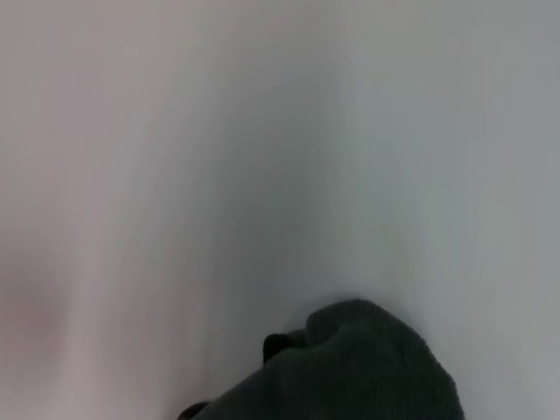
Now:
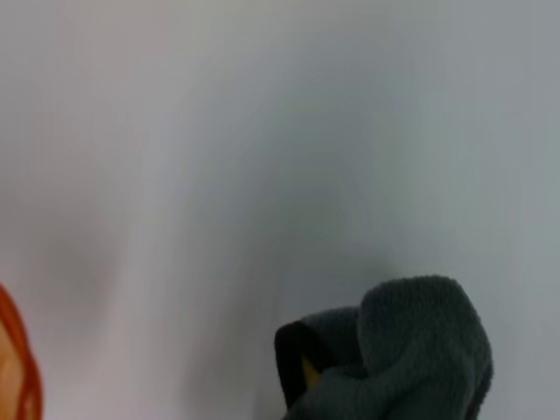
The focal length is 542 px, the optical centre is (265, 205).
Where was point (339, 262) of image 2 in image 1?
[264, 264]
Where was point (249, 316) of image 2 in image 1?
[187, 322]
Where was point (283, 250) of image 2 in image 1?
[212, 259]
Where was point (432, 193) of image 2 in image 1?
[339, 192]
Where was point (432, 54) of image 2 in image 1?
[326, 66]
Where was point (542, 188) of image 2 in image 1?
[433, 176]
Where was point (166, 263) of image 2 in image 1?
[106, 284]
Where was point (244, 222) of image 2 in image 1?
[174, 238]
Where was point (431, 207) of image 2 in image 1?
[339, 205]
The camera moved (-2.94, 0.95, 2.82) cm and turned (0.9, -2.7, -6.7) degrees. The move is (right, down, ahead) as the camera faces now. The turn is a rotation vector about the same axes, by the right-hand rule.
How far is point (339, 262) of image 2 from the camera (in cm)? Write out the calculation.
Same point in image 1: (264, 264)
Lens distortion: small
Without the rotation = (264, 264) rotated by (-0.9, 2.7, 6.7) degrees = (282, 274)
Parallax in x = 282 - 339 = -57 px
Pixels from centre = 282 - 265 = 17 px
Depth = (focal length × move right - pixels from centre × move ahead) / parallax = (542 × (-2.94) - 17 × 2.82) / (-57) = (-1593.48 - 47.94) / (-57) = -1641.42 / (-57) = 28.8 cm
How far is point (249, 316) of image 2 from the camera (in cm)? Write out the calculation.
Same point in image 1: (187, 322)
Lens distortion: small
Without the rotation = (187, 322) rotated by (-0.9, 2.7, 6.7) degrees = (199, 322)
Parallax in x = 199 - 249 = -50 px
Pixels from centre = 199 - 265 = -66 px
Depth = (focal length × move right - pixels from centre × move ahead) / parallax = (542 × (-2.94) - (-66) × 2.82) / (-50) = (-1593.48 - (-186.12)) / (-50) = -1407.36 / (-50) = 28.1 cm
